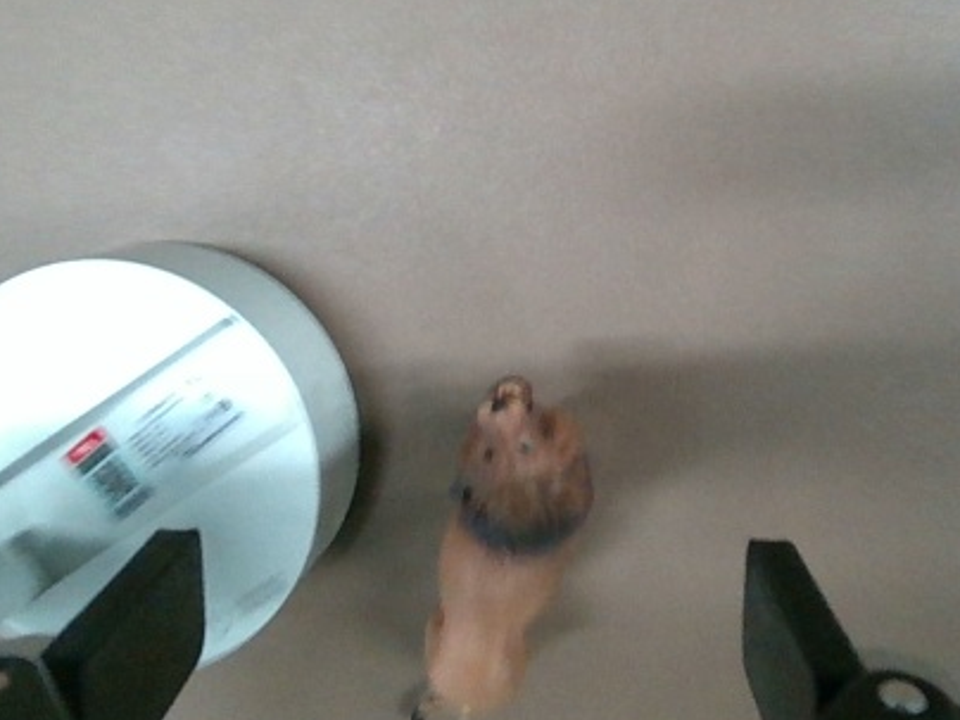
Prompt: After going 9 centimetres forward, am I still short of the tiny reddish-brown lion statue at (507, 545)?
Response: No

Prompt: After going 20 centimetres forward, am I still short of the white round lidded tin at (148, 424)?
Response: No

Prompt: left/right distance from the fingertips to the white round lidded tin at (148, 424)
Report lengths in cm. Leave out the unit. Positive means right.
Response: -10

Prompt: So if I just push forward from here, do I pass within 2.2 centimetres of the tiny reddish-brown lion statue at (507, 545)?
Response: Yes

